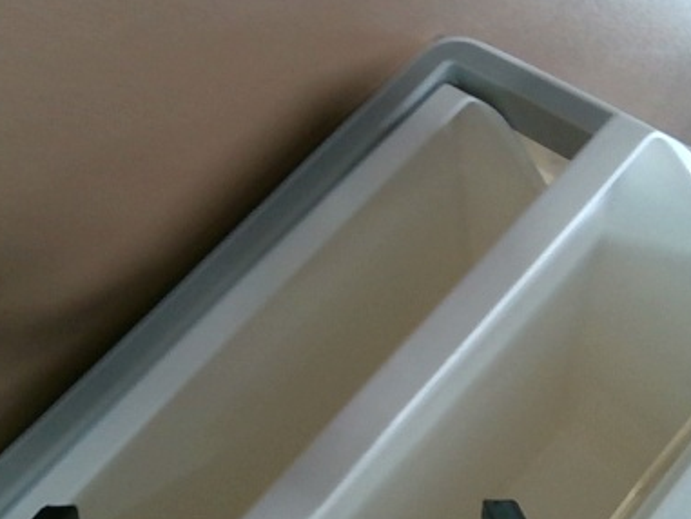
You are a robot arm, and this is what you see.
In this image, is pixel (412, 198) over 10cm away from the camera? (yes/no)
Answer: Yes
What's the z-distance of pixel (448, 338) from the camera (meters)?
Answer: Around 0.177m.
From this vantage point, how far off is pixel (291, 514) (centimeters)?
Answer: It's 15.9cm away.
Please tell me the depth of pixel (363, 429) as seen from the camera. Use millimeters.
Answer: Estimated at 167mm.
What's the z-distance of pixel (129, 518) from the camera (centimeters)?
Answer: Somewhere near 21.3cm.
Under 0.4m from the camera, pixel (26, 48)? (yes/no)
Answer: Yes
